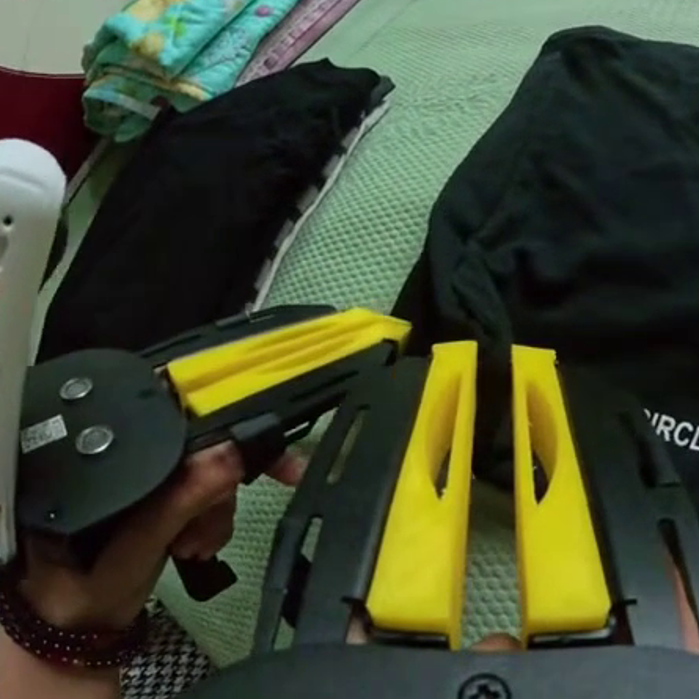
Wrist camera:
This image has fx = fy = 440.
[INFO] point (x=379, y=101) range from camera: 38.9 centimetres
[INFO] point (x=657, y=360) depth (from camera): 17.4 centimetres
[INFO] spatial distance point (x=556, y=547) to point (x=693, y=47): 36.9 centimetres
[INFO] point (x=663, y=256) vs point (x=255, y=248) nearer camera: Point (x=663, y=256)
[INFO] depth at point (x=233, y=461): 16.1 centimetres
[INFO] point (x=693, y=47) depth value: 21.1 centimetres
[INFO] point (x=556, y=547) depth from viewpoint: 6.2 centimetres
